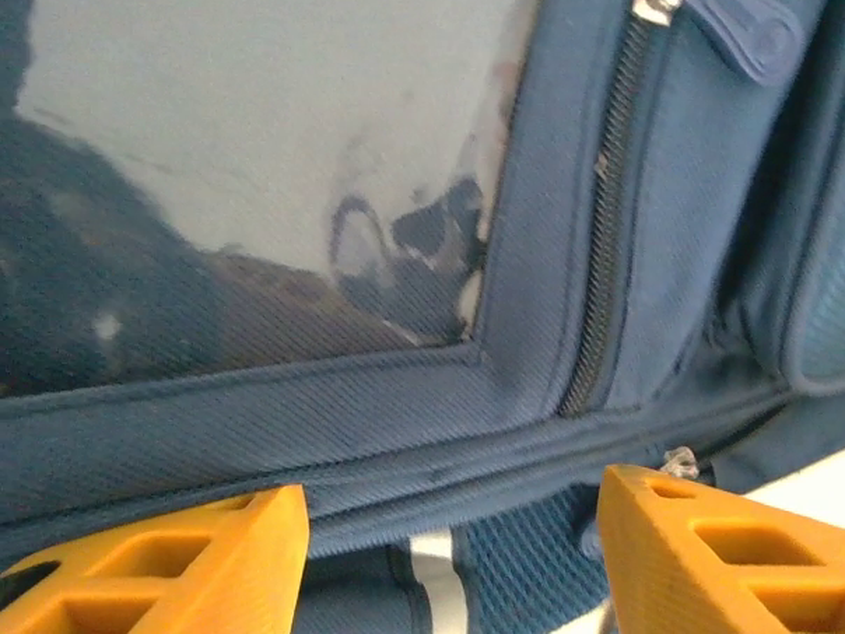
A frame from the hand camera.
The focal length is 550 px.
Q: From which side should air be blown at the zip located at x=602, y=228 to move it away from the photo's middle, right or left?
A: left
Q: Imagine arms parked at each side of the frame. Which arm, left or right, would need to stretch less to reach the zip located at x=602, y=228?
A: right
